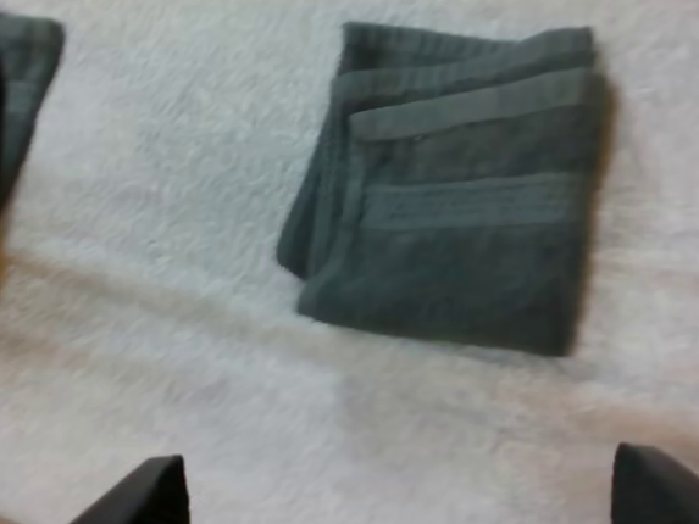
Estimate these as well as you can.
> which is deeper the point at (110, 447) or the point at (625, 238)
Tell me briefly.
The point at (110, 447) is further away.
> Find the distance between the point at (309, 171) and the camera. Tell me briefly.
I'd estimate 0.321 m.
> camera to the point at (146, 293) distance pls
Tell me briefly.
I'd estimate 0.343 m.
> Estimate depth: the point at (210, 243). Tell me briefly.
About 0.335 m from the camera.
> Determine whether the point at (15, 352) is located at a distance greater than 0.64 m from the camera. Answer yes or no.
no
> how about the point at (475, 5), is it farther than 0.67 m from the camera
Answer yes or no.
no
